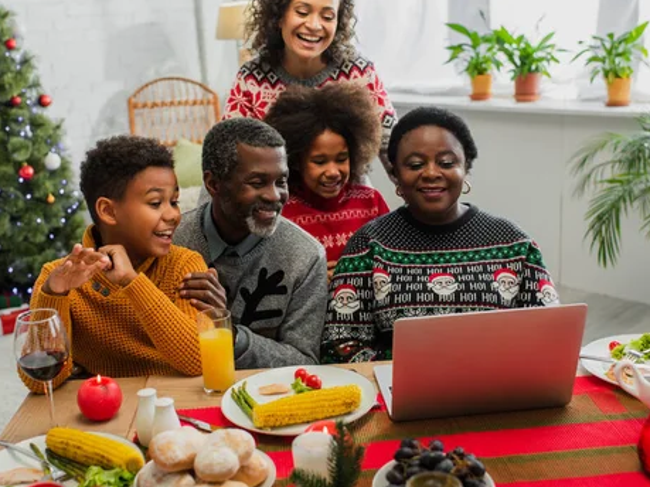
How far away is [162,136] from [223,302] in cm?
365

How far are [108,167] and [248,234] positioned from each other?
0.37m

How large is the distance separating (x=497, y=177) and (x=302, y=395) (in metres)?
3.08

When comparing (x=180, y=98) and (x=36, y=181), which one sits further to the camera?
(x=180, y=98)

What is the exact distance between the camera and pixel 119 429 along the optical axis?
1366mm

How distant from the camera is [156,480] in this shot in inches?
44.8

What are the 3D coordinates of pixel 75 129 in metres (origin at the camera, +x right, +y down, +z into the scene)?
(-1.45, -0.66, 4.81)

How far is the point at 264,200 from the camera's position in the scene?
182 centimetres

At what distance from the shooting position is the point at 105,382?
1.41 metres

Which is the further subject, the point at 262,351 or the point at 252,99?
the point at 252,99

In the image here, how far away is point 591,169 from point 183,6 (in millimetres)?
2785

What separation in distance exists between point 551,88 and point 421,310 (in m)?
2.71

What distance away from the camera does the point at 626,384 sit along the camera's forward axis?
1.44 metres

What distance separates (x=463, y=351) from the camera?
128 cm

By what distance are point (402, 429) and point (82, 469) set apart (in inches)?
19.5

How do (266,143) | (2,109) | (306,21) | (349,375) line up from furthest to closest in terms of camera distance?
1. (2,109)
2. (306,21)
3. (266,143)
4. (349,375)

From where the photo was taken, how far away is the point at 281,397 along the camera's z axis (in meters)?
1.45

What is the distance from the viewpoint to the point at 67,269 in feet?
5.03

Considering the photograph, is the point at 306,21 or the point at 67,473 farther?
the point at 306,21

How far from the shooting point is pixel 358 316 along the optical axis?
1826 mm

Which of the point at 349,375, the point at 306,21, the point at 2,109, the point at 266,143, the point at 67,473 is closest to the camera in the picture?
the point at 67,473

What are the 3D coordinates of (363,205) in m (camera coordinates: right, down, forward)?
(0.11, -0.10, 2.30)

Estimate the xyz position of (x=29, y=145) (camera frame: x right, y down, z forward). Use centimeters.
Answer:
(-139, -46, 388)
